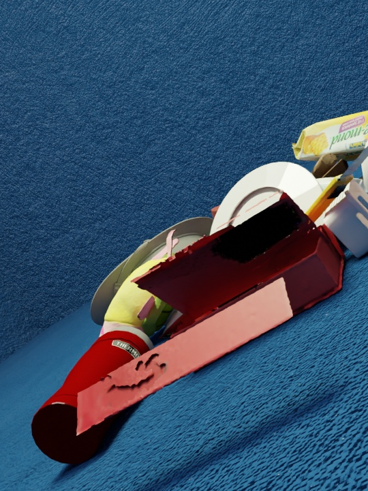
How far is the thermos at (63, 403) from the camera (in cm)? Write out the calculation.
Edge pixels: (142, 337), (47, 455)
Actual size parallel to the image plane ≈ 18.4 cm
Apparent size = √((142 - 47)² + (455 - 337)²) = 151 px
Focal length ≈ 630 px
Depth = focal length · actual size / apparent size = 630 · 18.4 / 151 = 76.8 cm
